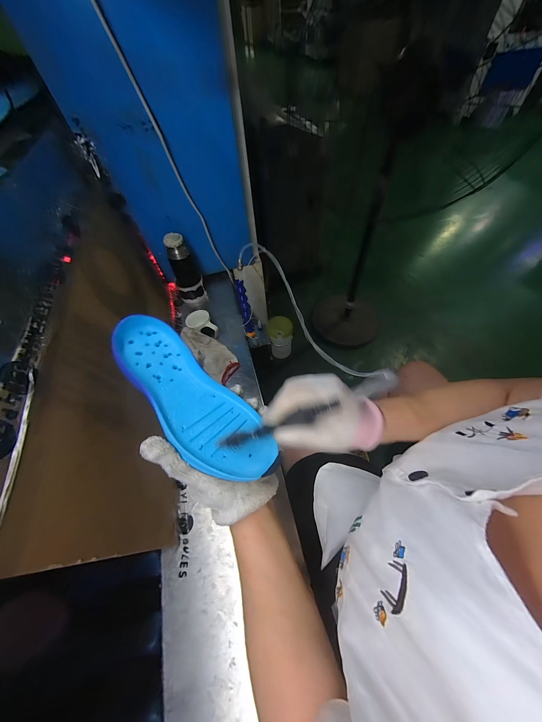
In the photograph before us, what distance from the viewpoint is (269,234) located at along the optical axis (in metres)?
1.478

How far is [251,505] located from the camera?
272mm

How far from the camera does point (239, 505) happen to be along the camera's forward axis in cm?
27.0

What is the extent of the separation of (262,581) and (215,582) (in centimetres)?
22.4

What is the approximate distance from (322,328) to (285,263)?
53.4cm

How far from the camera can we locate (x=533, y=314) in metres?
1.675

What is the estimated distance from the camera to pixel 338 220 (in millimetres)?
1452

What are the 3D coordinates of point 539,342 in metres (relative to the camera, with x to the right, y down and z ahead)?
(1.800, -0.126, 1.659)

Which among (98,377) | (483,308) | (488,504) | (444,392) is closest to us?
(488,504)

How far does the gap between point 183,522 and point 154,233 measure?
2.230 feet

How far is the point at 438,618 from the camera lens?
13.1 centimetres

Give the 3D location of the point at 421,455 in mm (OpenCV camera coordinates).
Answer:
(157, 99, 258)

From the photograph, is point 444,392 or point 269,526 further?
point 444,392

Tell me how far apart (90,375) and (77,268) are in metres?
0.171

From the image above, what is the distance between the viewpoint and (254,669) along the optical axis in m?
0.217

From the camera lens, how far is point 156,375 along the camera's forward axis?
310 mm

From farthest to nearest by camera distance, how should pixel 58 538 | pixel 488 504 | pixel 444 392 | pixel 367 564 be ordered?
pixel 444 392, pixel 58 538, pixel 367 564, pixel 488 504

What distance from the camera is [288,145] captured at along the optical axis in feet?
3.528

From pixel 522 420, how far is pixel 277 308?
1552 mm

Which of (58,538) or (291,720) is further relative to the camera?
(58,538)

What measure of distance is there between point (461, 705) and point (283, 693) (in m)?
0.170

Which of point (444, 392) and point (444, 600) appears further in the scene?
point (444, 392)

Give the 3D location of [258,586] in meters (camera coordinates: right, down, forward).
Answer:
(-0.012, 0.220, 0.241)
